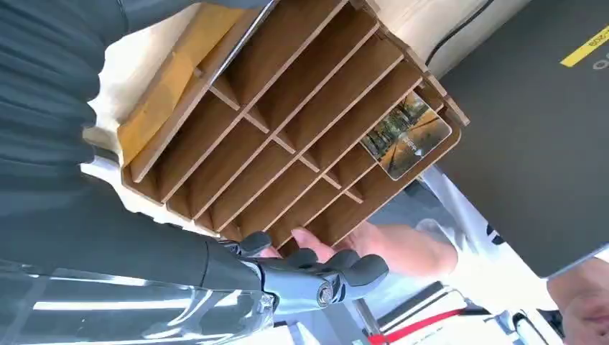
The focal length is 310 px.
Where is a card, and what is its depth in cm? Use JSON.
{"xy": [413, 129], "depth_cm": 22.7}
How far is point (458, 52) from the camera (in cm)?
36.7
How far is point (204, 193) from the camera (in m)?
0.251
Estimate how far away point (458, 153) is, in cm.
31.8
